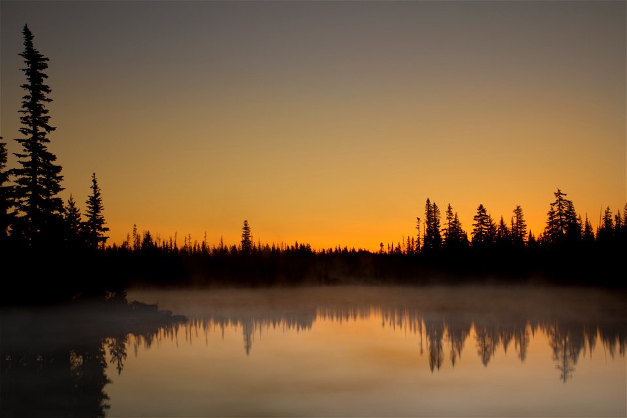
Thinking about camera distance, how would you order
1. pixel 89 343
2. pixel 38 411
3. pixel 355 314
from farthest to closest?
1. pixel 355 314
2. pixel 89 343
3. pixel 38 411

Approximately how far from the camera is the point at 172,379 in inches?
987

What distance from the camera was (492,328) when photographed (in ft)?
139

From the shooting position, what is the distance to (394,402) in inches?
807

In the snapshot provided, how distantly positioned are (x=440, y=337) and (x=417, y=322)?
9730 millimetres

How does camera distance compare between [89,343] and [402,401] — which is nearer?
[402,401]

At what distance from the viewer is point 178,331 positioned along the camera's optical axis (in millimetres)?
42312

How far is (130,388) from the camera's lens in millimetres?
22953

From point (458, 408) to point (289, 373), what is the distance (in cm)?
869

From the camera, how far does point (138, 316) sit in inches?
1785

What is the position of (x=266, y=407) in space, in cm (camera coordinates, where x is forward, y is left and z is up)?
(1964, 152, -647)

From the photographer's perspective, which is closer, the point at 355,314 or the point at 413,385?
the point at 413,385

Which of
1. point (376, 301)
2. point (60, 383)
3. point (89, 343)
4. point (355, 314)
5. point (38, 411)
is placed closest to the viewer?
point (38, 411)

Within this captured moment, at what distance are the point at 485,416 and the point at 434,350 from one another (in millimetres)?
14371

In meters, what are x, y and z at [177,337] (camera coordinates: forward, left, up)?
(39.56, 8.94, -8.41)

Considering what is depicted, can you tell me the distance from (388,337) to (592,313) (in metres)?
24.8

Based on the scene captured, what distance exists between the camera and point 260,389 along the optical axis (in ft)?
74.7

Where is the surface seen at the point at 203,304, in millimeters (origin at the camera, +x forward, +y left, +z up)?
(70812, 12936, -11208)

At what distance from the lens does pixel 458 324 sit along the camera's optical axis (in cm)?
4519

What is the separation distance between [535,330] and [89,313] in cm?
3106

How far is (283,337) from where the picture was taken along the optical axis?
134 feet

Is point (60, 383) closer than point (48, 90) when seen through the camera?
Yes

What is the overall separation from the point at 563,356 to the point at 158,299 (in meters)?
57.0
